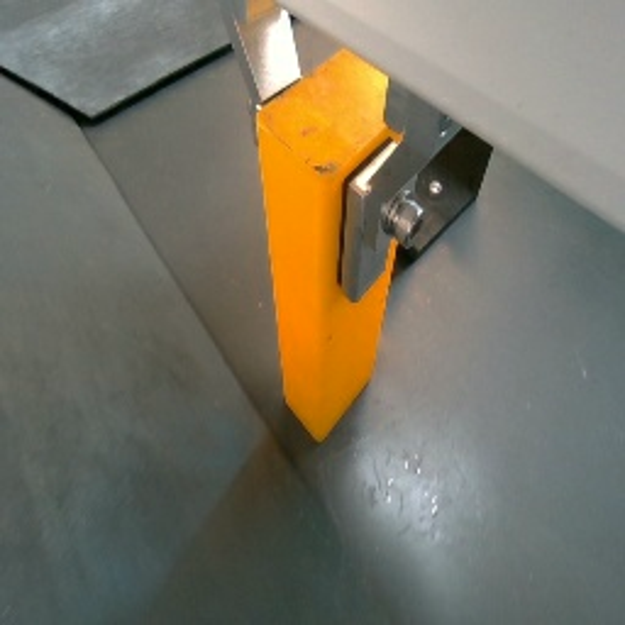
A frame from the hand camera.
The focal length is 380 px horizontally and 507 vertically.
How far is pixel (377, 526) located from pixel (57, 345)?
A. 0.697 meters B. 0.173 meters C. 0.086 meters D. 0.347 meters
B. 0.173 meters

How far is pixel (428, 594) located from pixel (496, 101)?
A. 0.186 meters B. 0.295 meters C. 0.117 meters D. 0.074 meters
A. 0.186 meters

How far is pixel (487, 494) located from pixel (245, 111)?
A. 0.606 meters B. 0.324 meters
B. 0.324 meters

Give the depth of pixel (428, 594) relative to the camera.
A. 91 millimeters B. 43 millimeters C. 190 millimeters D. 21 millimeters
C. 190 millimeters

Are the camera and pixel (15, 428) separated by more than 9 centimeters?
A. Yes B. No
A. Yes

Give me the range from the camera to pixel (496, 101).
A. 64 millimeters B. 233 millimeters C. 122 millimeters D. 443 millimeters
A. 64 millimeters

